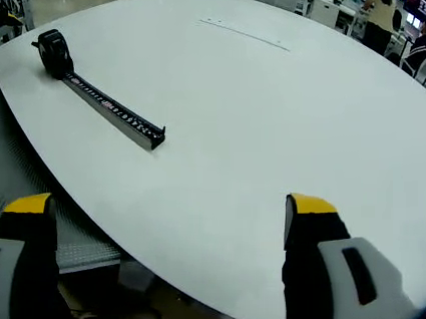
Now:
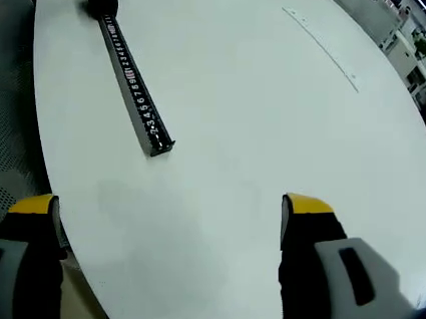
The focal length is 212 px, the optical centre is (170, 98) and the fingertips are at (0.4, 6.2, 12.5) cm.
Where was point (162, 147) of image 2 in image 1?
[157, 138]
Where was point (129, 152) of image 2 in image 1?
[131, 153]
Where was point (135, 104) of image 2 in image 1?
[123, 120]
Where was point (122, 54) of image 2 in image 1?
[94, 94]
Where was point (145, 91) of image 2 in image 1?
[125, 109]
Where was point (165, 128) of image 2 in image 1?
[153, 125]
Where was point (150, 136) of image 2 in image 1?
[144, 134]
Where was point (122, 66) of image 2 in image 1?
[98, 101]
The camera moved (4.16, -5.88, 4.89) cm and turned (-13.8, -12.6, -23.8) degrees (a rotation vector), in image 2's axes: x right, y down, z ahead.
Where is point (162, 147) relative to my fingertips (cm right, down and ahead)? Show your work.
Same point in image 1: (157, 138)
Lens distortion: small
Corrected for the turn = (157, 138) rotated by (13.8, 12.6, 23.8) degrees = (198, 89)
Parallax in y = 89 - 147 = -58 px
Pixels from centre = 89 - 98 = -9 px
Depth = (focal length · move down - pixels from centre · move ahead) / parallax = (212 · (-5.88) - (-9) · 4.89) / (-58) = (-1246.56 - (-44.01)) / (-58) = -1202.55 / (-58) = 20.7 cm
Right of the camera = (x - centre x) · depth / focal length = (162 - 170) · 20.7 / 212 = -0.8 cm
Down from the camera = (y - centre y) · depth / focal length = (147 - 98) · 20.7 / 212 = 4.8 cm
Offset = (right, down, depth) - fingertips = (-0.8, 4.8, 20.7) - (0.4, 6.2, 12.5) = (-1.2, -1.4, 8.2) cm
Between the fingers? no
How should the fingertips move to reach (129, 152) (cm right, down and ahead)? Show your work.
Same point in image 1: (131, 153)
Lens distortion: small
Corrected for the turn = (131, 153) rotated by (13.8, 12.6, 23.8) degrees = (170, 91)
Parallax in y = 91 - 152 = -61 px
Pixels from centre = 91 - 98 = -7 px
Depth = (focal length · move down - pixels from centre · move ahead) / parallax = (212 · (-5.88) - (-7) · 4.89) / (-61) = (-1246.56 - (-34.23)) / (-61) = -1212.33 / (-61) = 19.9 cm
Right of the camera ≈ -4.0 cm
Down from the camera ≈ 5.3 cm
Offset = (right, down, depth) - fingertips = (-4.0, 5.3, 19.9) - (0.4, 6.2, 12.5) = (-4.4, -0.9, 7.4) cm
Between the fingers? no
